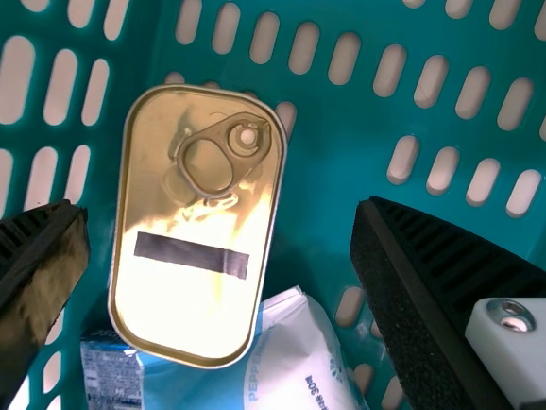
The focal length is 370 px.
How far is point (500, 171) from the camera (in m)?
0.161
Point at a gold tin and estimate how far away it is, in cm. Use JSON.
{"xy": [197, 240], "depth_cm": 13.4}
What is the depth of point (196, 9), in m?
0.165
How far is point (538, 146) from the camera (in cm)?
15.7
